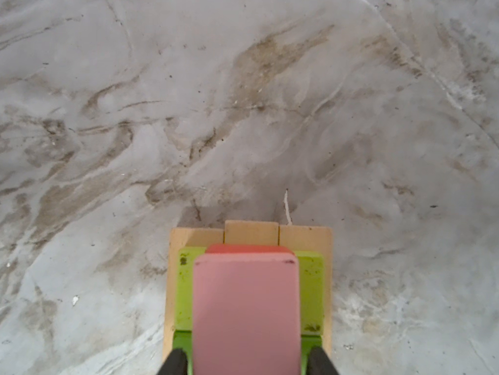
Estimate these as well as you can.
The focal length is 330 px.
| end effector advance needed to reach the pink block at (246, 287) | 6 mm. |
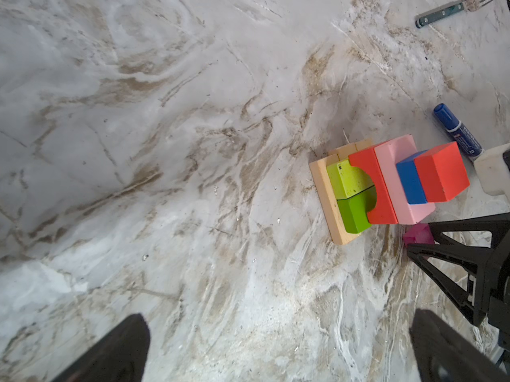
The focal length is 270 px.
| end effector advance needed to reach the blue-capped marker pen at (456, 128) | 277 mm. |
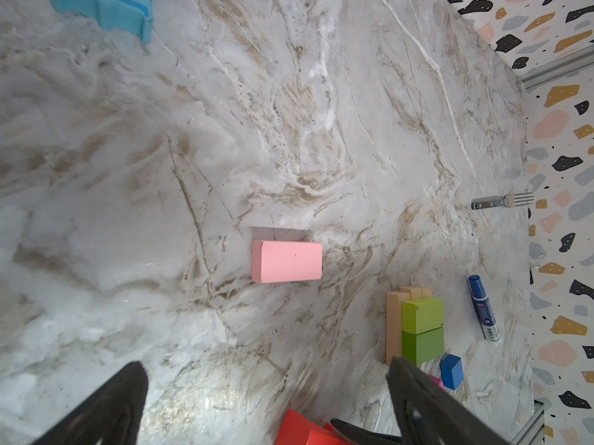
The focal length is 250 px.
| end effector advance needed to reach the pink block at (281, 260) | 102 mm. |
